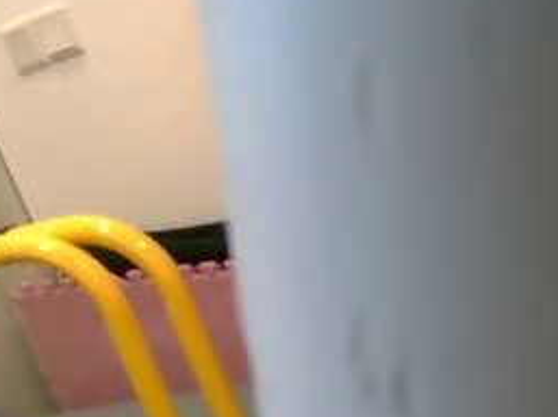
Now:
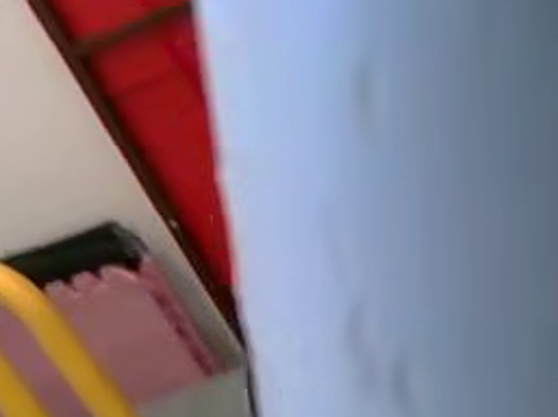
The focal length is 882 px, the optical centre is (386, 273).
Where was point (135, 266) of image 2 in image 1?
hidden
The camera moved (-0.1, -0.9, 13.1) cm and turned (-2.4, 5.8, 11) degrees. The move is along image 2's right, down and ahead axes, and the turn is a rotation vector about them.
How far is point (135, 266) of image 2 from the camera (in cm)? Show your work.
In image 1: hidden, so can't triangulate
Depth ≈ 124.5 cm
